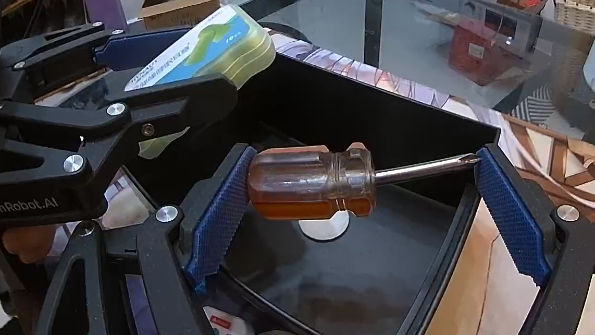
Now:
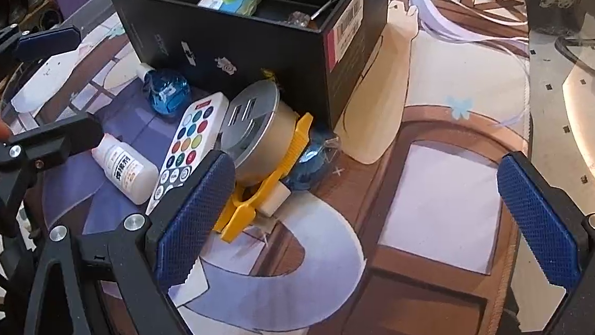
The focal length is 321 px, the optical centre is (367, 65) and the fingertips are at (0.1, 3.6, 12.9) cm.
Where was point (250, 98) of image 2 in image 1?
out of view
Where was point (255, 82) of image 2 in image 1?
[292, 334]
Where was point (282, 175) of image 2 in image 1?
out of view
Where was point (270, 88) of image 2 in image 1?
out of view
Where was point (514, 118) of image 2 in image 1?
out of view
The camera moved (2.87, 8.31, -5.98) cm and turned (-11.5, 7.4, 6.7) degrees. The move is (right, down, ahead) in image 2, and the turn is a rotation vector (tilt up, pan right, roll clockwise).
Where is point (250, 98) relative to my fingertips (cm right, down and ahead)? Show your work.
Match in image 1: out of view, so can't triangulate
Depth ≈ 15.8 cm
Right of the camera ≈ -6.1 cm
Down from the camera ≈ 1.7 cm
Offset = (right, down, depth) - fingertips = (-6.1, 1.7, 15.8) - (0.1, 3.6, 12.9) = (-6.2, -1.9, 2.9) cm
Would closing now pinch that exact spot? no
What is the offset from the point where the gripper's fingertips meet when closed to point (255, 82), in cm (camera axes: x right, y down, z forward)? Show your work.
Match in image 1: (292, 334)
Lens distortion: too large to triangulate
Depth ≈ 17.2 cm
Right of the camera ≈ -6.3 cm
Down from the camera ≈ 0.9 cm
Offset = (right, down, depth) - fingertips = (-6.3, 0.9, 17.2) - (0.1, 3.6, 12.9) = (-6.4, -2.7, 4.3) cm
Would closing now pinch that exact spot? no
